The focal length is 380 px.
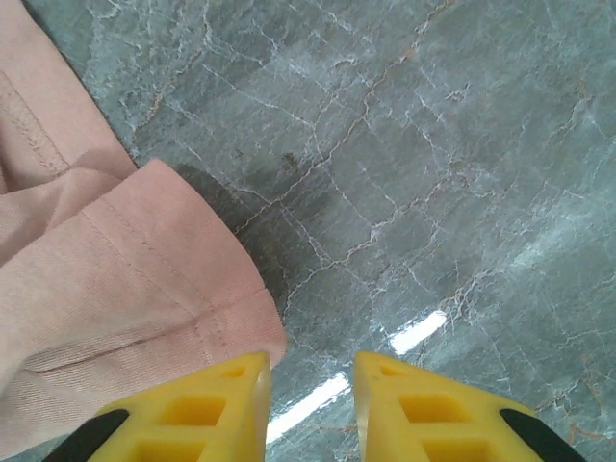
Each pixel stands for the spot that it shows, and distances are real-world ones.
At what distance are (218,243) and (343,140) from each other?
0.055 meters

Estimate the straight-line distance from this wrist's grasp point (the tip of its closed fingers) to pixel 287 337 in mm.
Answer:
46

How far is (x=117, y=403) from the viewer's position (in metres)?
0.066

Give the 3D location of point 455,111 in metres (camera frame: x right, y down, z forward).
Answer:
(0.051, -0.041, 0.132)

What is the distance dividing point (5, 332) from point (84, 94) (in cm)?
7.7

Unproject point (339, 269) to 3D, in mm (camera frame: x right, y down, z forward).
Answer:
(10, 15, 136)

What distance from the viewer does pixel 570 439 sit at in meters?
0.149

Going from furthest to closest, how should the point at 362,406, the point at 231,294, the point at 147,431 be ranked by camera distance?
the point at 231,294 > the point at 362,406 > the point at 147,431

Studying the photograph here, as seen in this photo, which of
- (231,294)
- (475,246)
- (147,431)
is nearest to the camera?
(147,431)

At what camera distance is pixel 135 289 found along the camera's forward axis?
108 millimetres

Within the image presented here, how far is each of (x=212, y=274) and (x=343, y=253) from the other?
47 millimetres

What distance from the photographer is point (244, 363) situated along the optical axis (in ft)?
0.270

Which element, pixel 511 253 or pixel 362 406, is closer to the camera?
pixel 362 406

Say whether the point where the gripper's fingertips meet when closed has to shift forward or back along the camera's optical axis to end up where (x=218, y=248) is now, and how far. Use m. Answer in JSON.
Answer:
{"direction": "forward", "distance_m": 0.022}

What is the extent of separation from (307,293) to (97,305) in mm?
67

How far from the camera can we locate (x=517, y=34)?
130 mm

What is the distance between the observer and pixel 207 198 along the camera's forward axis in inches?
5.15

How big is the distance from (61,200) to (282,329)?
0.266ft

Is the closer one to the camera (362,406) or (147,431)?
(147,431)

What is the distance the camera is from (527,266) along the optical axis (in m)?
0.140

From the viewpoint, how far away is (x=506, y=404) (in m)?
0.065

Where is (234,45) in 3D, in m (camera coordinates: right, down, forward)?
(-0.026, -0.061, 0.126)

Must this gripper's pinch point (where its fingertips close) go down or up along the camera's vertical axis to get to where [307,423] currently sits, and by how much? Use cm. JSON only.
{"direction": "down", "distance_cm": 4.0}

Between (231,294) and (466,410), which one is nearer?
(466,410)

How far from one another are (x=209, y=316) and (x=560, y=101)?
142 millimetres

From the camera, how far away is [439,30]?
0.128 meters

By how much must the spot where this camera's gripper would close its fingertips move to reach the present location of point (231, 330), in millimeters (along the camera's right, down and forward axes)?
(-26, -3, 26)
